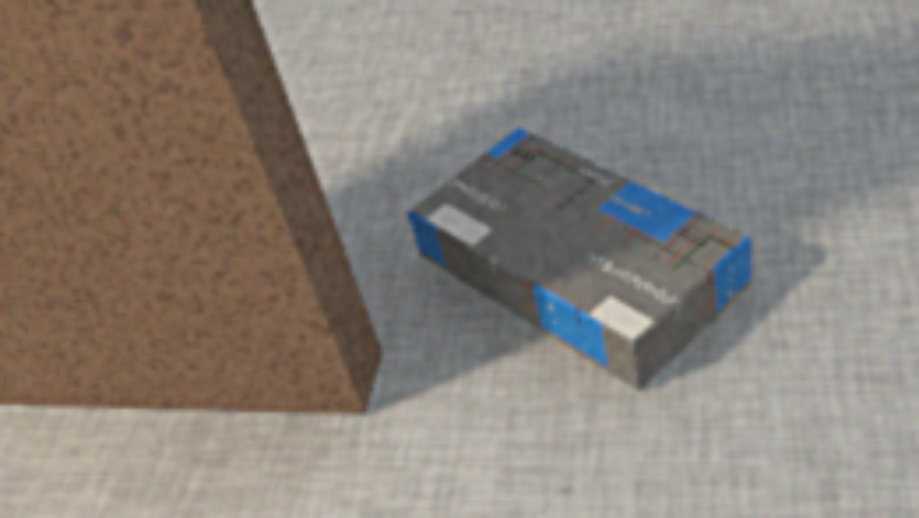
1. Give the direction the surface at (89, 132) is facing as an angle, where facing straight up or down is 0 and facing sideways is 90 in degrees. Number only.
90
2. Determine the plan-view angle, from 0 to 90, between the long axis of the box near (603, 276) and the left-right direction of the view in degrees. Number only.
47
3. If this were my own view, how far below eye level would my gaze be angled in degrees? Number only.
43
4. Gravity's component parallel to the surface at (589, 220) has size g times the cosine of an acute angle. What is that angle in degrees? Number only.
90
